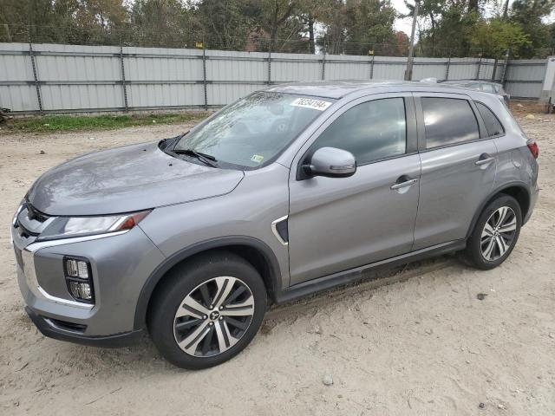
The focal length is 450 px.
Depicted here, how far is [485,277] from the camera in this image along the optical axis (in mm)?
4164

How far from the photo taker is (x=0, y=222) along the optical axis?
5.24 meters

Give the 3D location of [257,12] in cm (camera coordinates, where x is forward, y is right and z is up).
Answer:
(3125, -141, 1348)

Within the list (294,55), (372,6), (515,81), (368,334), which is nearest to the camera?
(368,334)

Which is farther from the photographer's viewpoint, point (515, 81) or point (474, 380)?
point (515, 81)

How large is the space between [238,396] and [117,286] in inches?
38.3

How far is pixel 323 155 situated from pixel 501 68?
26.6 m

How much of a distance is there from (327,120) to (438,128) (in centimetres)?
110

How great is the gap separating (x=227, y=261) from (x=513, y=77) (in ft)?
88.9

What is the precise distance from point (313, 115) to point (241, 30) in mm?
26398

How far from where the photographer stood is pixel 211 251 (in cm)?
270

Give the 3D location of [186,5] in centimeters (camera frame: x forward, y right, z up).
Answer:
(2733, -546, 1221)

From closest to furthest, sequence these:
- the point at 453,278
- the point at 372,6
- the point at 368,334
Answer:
the point at 368,334, the point at 453,278, the point at 372,6

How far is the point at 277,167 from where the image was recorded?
9.41ft

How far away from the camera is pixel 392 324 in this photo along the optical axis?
134 inches

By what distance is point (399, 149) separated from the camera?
341cm

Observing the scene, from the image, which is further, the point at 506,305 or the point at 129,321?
the point at 506,305

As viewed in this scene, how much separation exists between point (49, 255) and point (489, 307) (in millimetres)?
3231

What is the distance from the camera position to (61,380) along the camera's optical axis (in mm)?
2779

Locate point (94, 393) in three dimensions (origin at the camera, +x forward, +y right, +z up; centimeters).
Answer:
(268, -108, -109)

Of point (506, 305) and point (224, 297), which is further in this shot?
point (506, 305)

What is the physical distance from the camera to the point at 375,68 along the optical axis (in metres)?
20.6

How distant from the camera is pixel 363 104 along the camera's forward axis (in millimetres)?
3287
